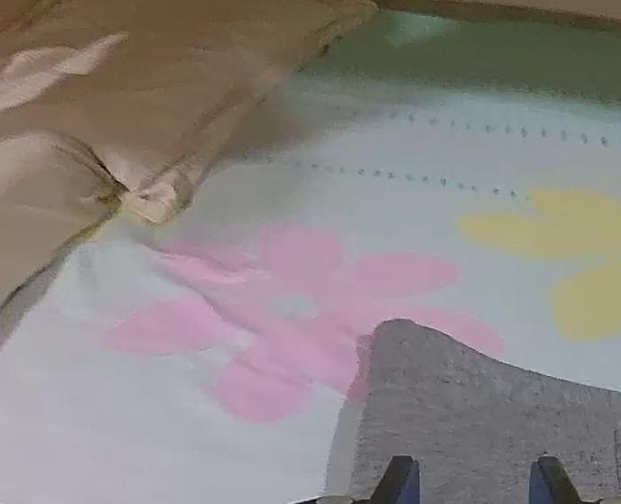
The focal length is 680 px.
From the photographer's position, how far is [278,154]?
2.390ft

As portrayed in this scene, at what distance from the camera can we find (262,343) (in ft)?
1.588

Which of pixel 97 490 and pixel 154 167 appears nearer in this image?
pixel 97 490

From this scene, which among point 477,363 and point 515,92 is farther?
point 515,92

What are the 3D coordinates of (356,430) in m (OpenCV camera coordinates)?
(0.026, 0.109, 0.409)

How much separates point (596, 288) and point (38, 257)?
480 mm

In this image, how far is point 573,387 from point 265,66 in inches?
24.45

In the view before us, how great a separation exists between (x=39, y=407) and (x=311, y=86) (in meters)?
0.575

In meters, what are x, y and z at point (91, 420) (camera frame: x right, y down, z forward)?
(-0.151, 0.106, 0.431)

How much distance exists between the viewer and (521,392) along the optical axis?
413mm

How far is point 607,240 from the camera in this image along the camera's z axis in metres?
0.564

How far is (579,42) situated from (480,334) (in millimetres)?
698

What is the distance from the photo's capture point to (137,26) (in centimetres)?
85.1

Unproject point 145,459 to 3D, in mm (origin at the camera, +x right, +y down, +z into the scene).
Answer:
(-107, 123, 401)

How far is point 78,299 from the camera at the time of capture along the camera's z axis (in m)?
0.542

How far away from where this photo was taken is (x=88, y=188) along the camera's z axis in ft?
2.085

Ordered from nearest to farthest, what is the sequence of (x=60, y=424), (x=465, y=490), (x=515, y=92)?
(x=465, y=490)
(x=60, y=424)
(x=515, y=92)

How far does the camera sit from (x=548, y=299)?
0.500 metres

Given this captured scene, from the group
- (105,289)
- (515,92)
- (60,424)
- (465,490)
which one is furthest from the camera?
(515,92)

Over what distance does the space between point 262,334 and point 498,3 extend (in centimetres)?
78.2

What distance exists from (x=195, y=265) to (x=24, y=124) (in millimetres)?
250

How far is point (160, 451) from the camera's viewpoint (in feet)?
1.333

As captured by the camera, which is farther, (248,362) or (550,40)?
(550,40)
